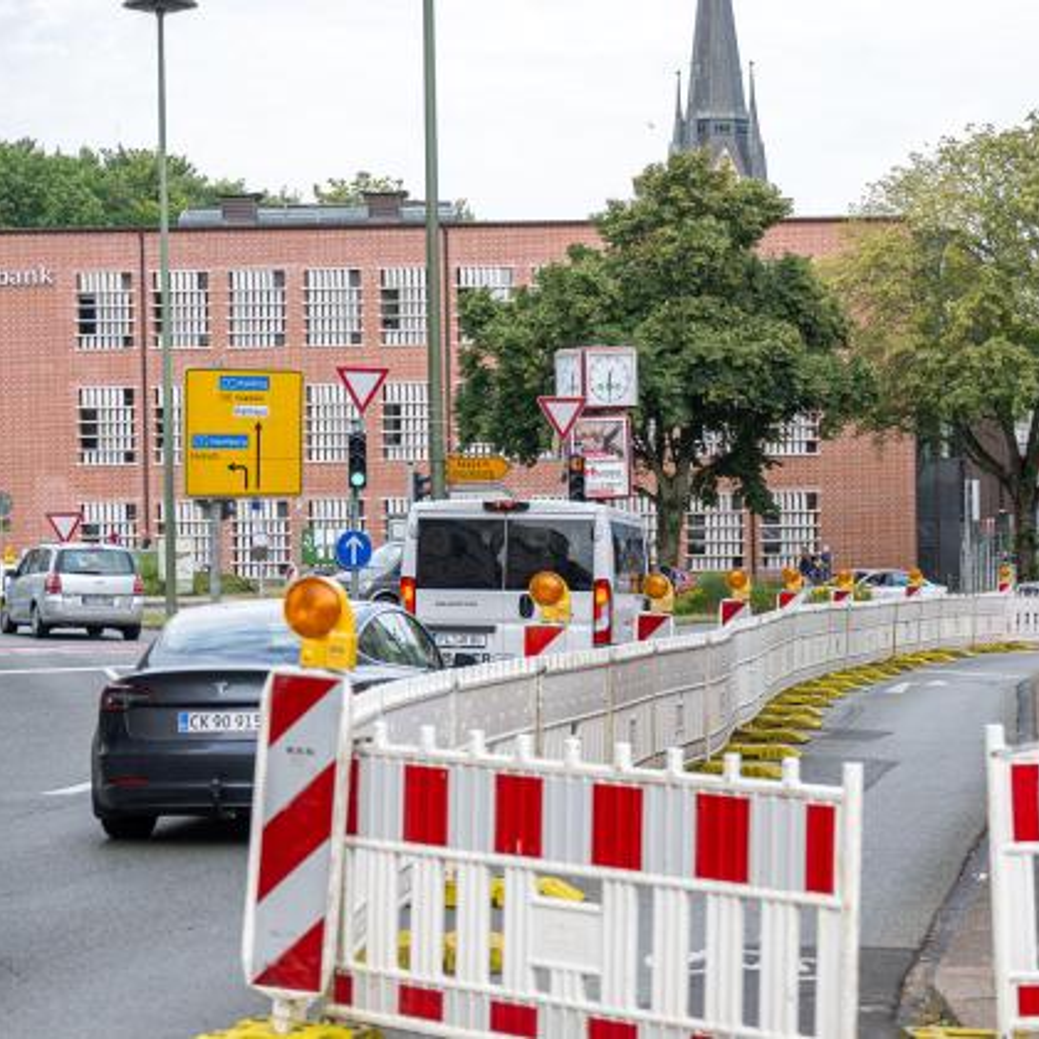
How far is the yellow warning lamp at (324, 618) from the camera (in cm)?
832.0
